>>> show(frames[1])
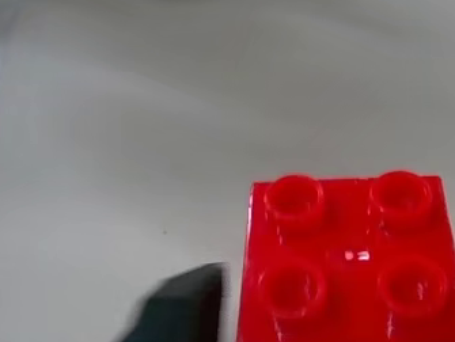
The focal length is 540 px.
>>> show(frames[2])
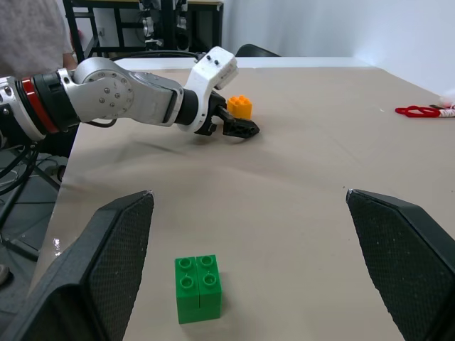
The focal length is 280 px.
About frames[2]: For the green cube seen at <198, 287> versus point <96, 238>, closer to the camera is point <96, 238>.
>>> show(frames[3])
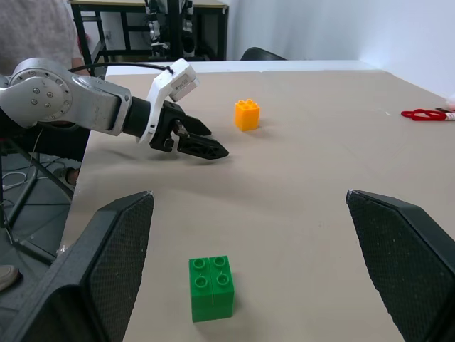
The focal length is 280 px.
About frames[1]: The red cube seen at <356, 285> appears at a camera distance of seventy-six millimetres.
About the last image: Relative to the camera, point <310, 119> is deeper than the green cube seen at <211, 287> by three hundred thirty-one millimetres.
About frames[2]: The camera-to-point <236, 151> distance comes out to four hundred two millimetres.
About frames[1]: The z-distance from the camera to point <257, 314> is seventy-seven millimetres.
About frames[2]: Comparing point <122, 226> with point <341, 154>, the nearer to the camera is point <122, 226>.
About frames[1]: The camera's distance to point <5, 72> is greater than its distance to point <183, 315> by one hundred three millimetres.
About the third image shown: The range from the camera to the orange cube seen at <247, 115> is four hundred fifty-five millimetres.
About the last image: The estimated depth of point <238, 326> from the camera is two hundred nine millimetres.
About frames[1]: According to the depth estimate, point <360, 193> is eighty-eight millimetres from the camera.
